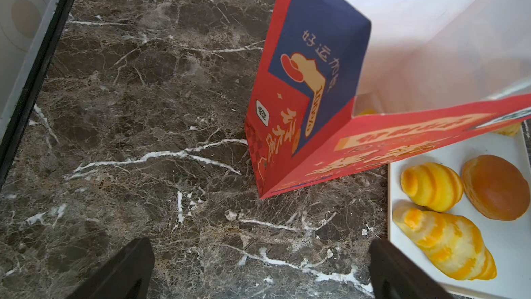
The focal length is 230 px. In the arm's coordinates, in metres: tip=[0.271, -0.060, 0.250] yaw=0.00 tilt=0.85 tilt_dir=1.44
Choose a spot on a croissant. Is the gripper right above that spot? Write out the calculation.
Croissant: at (444, 235)
Going straight down, the gripper lands at: (236, 223)
Gap right in the image ≈ 0.290 m
Gap up in the image ≈ -0.016 m
Image right, in the arm's axes = (cos(yaw), sin(yaw)) = (cos(0.00), sin(0.00)) = (1.000, 0.000)
Image up, in the arm's axes = (-sin(yaw), cos(yaw)) = (0.000, 1.000)
Move = gap right * image right + gap up * image up = 0.290 * (1.000, 0.000) + (-0.016) * (0.000, 1.000) = (0.290, -0.016) m
Goal = tip + move = (0.271, -0.060) + (0.290, -0.016) = (0.561, -0.076) m
Length of the move = sqrt(0.290^2 + (-0.016)^2) = 0.290 m
Lined up (within 0.02 m)? 0.290 >= 0.02, so no
